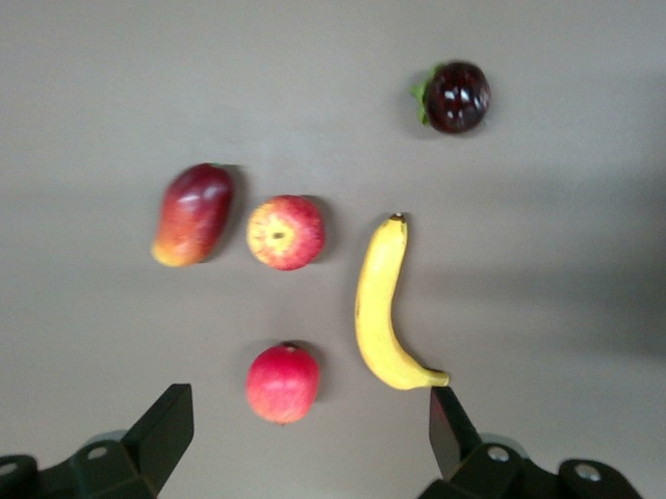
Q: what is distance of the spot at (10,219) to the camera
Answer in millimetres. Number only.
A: 492
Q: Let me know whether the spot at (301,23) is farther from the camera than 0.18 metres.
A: yes
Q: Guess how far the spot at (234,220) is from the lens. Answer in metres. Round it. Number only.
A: 0.45
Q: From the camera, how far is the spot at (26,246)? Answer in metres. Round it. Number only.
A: 0.50
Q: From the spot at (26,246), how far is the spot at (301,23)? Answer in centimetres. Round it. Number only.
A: 43
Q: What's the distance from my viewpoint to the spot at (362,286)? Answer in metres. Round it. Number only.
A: 0.40
